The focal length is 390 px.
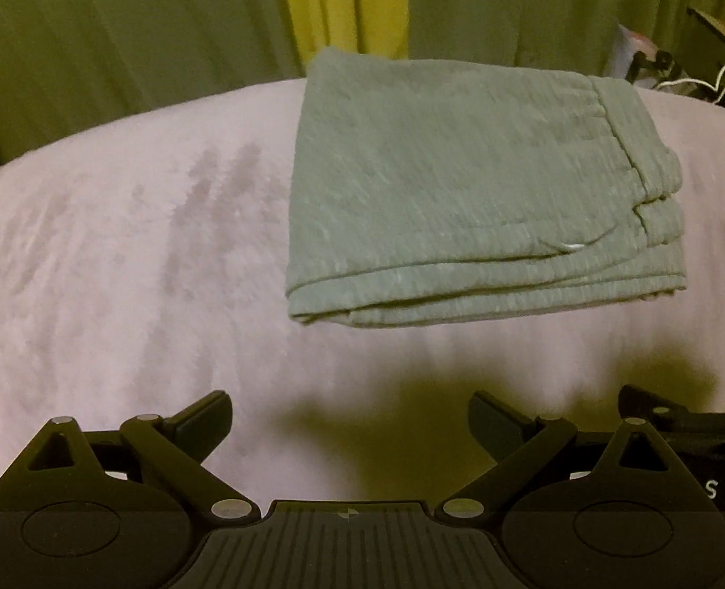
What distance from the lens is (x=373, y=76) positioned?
12.37 inches

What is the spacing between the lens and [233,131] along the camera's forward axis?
0.382m

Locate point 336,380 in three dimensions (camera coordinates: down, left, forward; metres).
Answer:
(0.058, 0.017, 0.260)

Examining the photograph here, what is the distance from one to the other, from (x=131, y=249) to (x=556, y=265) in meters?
0.355

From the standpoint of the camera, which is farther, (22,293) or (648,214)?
(22,293)

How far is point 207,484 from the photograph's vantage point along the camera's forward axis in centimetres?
6.7

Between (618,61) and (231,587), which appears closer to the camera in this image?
(231,587)

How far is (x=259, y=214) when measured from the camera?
1.063ft

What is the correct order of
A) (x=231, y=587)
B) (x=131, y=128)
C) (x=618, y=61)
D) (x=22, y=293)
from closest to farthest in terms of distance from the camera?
(x=231, y=587) → (x=22, y=293) → (x=131, y=128) → (x=618, y=61)

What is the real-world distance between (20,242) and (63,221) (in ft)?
0.278

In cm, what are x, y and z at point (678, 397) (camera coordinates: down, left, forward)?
(8.0, -25.1, 22.9)

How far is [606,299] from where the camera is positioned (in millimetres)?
250

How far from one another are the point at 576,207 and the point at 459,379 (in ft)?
0.498

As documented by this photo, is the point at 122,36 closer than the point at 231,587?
No

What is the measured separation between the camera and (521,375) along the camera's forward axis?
0.830 ft

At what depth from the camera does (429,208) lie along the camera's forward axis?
24.9 cm

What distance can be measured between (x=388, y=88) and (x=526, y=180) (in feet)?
0.480

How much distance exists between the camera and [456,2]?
2.714ft

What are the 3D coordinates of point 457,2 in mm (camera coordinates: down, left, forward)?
(-788, -262, 825)

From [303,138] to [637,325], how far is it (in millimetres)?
306

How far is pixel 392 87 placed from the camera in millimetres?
315

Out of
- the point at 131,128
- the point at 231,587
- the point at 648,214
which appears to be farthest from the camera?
the point at 131,128

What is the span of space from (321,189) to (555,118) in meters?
0.209
